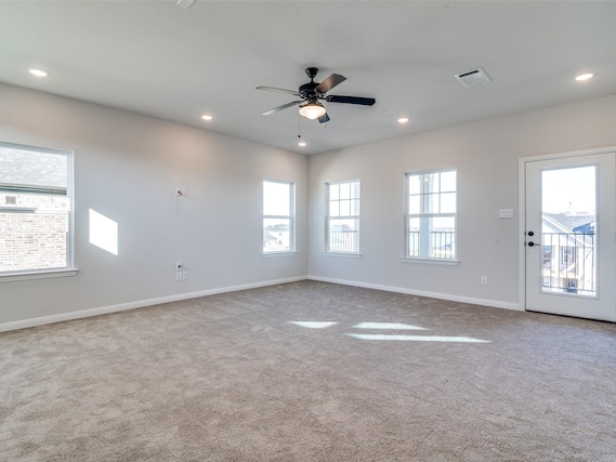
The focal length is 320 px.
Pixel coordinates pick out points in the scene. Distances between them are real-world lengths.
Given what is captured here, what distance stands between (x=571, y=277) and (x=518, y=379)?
2.56 metres

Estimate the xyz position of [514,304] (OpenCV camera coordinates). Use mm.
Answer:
(2872, 1025, 4570)

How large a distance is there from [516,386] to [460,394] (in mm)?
471

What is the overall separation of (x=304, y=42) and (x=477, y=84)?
2077 mm

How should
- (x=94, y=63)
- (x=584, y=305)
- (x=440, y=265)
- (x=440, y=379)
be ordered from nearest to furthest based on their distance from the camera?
(x=440, y=379) → (x=94, y=63) → (x=584, y=305) → (x=440, y=265)

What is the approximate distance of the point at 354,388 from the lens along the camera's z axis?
2.30m

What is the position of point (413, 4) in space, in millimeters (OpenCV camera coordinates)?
(740, -1602, 2304)

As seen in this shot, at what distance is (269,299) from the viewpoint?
505cm

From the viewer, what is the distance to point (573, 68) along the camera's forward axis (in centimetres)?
325

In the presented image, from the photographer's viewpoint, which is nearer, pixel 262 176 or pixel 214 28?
pixel 214 28

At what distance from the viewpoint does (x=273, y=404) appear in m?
2.09

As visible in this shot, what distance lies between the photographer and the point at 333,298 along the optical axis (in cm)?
518

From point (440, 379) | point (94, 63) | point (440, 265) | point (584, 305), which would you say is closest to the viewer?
point (440, 379)

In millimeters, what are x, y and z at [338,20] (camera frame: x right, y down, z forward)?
(227, -1608, 2464)

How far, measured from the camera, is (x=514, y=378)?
8.19 ft

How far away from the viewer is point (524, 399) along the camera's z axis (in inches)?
86.0

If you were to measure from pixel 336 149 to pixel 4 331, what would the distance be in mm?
5698

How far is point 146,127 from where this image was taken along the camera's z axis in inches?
181

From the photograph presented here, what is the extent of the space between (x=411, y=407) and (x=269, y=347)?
1423mm

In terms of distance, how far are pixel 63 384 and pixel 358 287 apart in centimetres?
470

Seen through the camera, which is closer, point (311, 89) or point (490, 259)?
point (311, 89)

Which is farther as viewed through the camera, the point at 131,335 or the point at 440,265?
the point at 440,265

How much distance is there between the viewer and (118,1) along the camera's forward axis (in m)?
2.24
